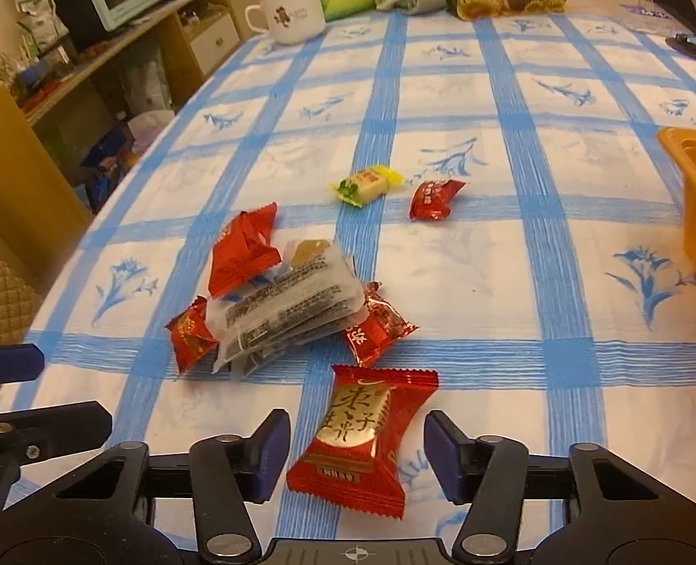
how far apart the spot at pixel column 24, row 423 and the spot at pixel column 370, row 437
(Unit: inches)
roughly 4.9 inches
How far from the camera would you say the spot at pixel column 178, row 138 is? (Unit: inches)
roughly 17.2 inches
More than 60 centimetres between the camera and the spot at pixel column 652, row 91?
no
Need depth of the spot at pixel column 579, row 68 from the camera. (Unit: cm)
roughly 37.7 centimetres
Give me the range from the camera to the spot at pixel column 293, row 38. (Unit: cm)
roughly 54.0 centimetres
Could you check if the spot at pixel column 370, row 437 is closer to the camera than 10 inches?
yes
